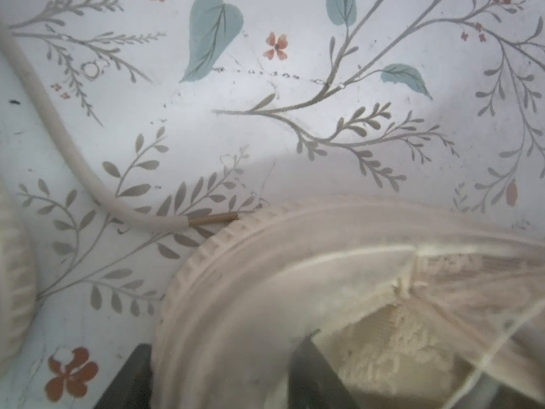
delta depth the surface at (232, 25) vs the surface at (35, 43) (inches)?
0.8
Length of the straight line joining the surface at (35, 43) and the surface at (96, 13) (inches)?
0.8
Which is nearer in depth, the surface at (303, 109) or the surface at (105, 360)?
surface at (105, 360)
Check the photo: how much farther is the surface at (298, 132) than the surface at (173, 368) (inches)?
1.3
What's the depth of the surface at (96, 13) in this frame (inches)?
3.4
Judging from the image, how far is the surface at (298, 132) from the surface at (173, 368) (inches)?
3.2
